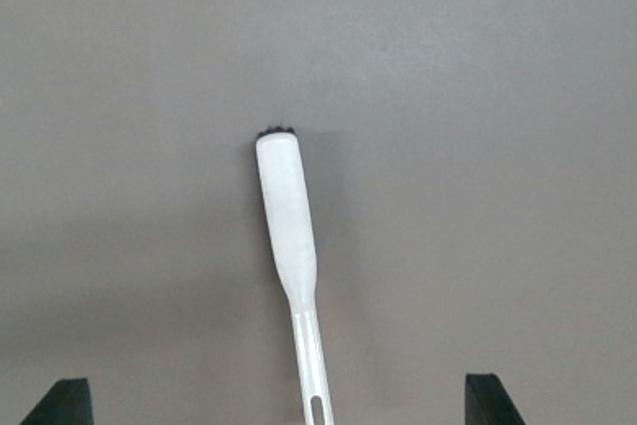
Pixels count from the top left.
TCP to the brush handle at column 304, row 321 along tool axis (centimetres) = 40.8
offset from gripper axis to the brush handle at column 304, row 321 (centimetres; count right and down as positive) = (-0.1, 14.1)
